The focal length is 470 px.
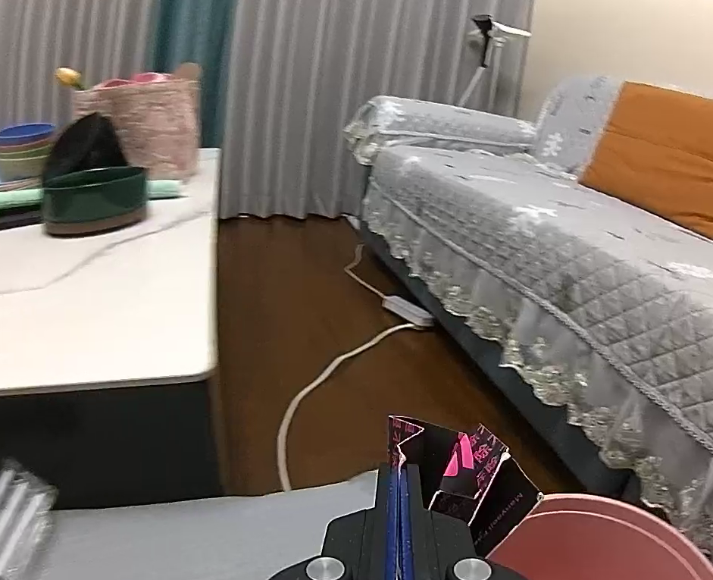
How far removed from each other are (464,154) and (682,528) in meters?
1.37

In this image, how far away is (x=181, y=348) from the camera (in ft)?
0.87

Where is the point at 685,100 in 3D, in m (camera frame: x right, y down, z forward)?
(0.886, -0.576, 0.992)

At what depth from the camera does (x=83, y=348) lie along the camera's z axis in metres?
0.25

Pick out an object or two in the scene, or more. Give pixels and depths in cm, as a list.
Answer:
- grey-covered tabletop (173, 534): 24.3 cm
- pink bin (650, 572): 29.7 cm
- sofa (626, 268): 56.8 cm

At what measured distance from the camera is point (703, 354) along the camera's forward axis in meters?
0.43

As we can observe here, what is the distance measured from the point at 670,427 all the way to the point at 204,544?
21.25 inches

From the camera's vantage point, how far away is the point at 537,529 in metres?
0.34

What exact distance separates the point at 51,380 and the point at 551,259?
704mm

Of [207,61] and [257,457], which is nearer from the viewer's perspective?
[257,457]

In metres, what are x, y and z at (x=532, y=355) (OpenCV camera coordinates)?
(0.296, 0.105, 0.743)

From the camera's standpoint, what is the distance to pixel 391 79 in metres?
2.01

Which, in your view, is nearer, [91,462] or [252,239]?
[91,462]

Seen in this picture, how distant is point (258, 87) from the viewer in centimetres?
187.7

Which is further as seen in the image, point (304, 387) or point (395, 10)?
point (395, 10)

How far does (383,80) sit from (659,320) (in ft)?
5.99

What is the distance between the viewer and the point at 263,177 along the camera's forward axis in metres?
2.05

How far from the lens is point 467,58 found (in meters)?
2.03
